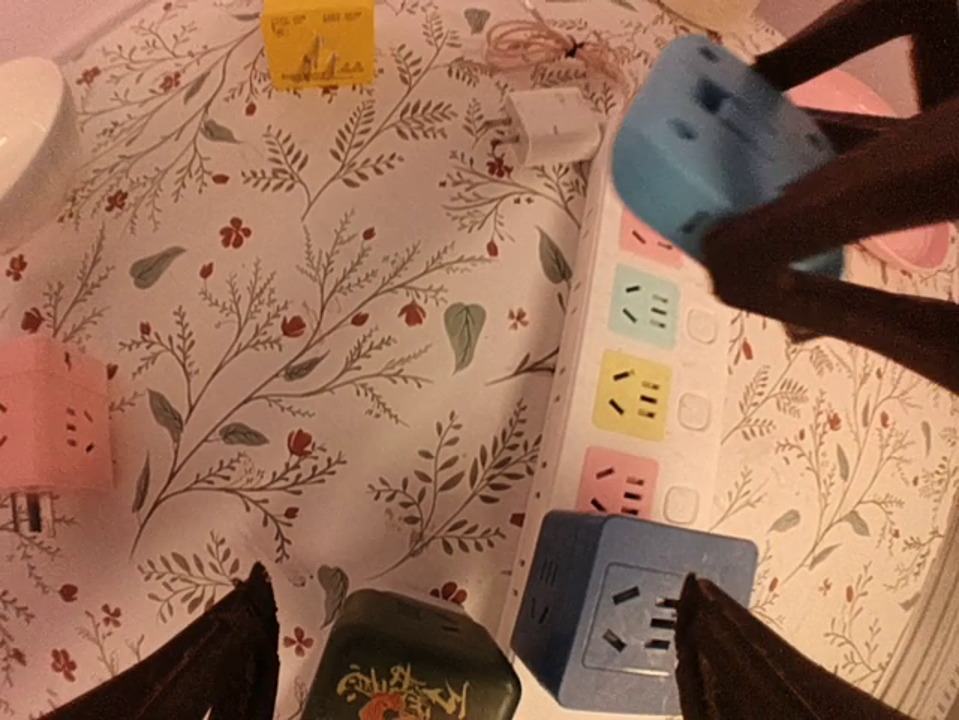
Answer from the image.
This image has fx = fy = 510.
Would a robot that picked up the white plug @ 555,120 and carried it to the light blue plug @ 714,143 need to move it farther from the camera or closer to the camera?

Closer.

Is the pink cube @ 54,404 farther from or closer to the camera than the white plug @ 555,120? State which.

Closer.

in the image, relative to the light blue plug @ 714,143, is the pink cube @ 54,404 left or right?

Left.

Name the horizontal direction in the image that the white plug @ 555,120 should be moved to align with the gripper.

Left.

